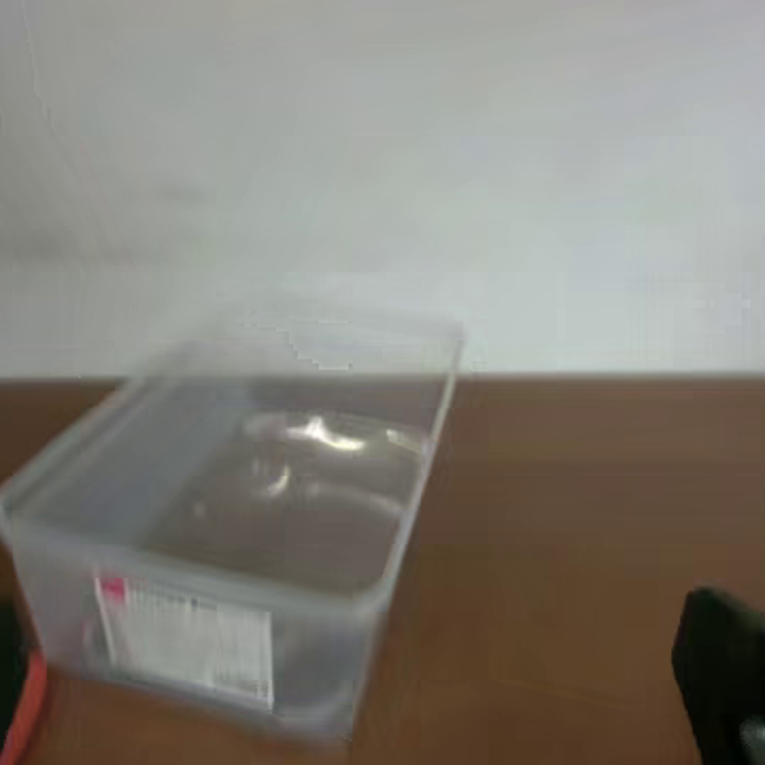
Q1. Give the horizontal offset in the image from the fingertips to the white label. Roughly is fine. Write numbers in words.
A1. left: three inches

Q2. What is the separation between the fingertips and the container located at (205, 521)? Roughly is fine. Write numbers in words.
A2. fifteen inches

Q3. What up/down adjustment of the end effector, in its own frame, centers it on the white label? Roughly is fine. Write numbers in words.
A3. down: six inches

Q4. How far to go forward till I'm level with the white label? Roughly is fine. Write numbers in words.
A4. six inches

